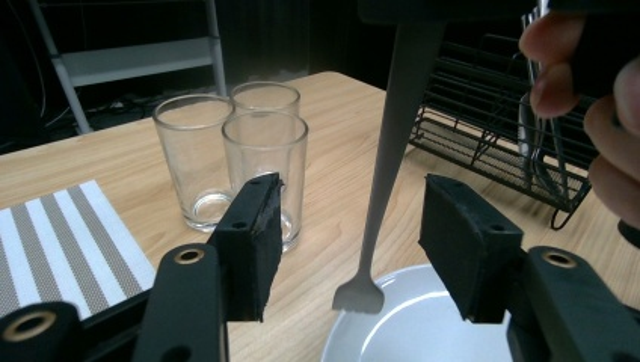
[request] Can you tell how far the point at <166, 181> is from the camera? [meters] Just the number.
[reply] 0.358
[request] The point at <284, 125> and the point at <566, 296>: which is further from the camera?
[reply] point at <284, 125>
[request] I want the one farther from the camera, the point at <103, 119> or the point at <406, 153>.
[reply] point at <103, 119>
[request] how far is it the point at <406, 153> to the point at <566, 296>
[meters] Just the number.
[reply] 0.394
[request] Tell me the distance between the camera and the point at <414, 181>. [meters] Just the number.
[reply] 0.387
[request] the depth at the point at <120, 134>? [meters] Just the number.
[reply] 0.430
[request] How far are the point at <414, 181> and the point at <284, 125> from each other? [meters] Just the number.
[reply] 0.189
